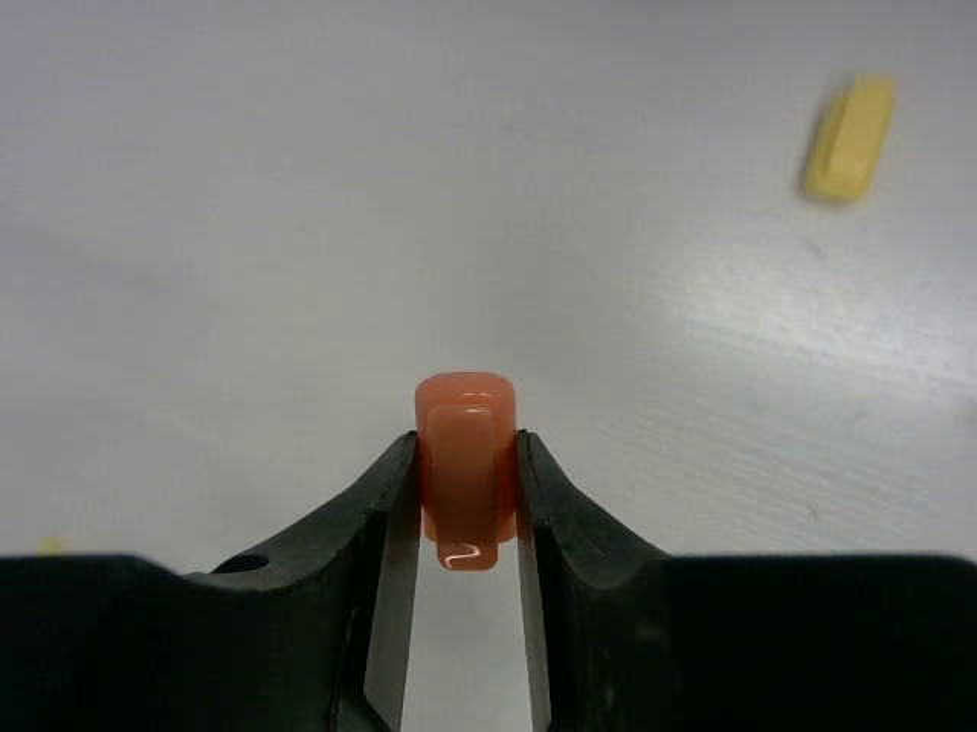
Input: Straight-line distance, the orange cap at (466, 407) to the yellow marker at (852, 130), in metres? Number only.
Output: 0.219
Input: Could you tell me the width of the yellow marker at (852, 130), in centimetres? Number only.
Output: 2.5
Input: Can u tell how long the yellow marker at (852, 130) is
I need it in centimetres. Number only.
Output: 5.7
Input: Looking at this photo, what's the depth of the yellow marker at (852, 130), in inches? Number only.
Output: 9.7
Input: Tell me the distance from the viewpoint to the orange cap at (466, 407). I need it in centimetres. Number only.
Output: 13.2
